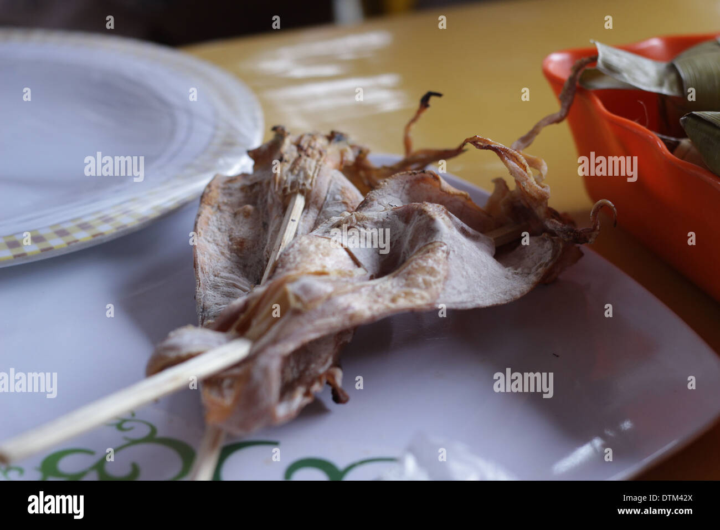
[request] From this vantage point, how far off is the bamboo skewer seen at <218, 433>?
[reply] 35.6 cm
